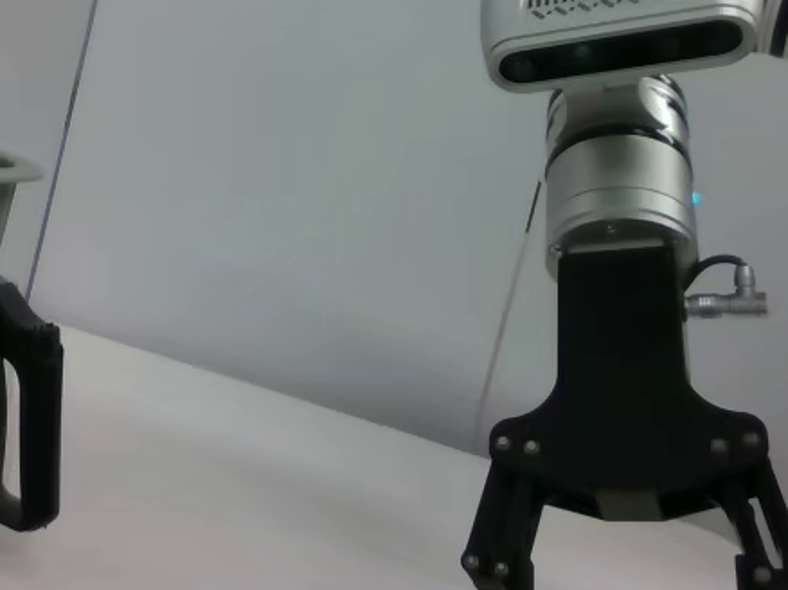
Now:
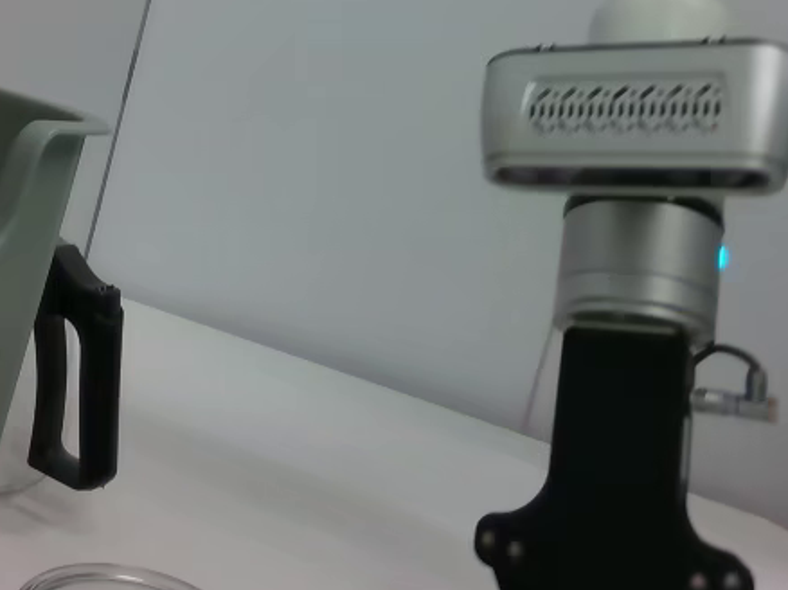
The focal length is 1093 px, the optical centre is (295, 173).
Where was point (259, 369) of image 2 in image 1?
[206, 396]
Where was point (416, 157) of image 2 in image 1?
[358, 179]
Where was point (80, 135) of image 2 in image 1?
[10, 183]
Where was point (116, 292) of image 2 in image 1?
[55, 330]
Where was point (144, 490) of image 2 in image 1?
[89, 526]
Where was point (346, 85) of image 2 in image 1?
[287, 109]
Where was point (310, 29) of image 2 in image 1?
[250, 54]
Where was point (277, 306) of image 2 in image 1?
[224, 331]
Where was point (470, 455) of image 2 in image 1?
[417, 476]
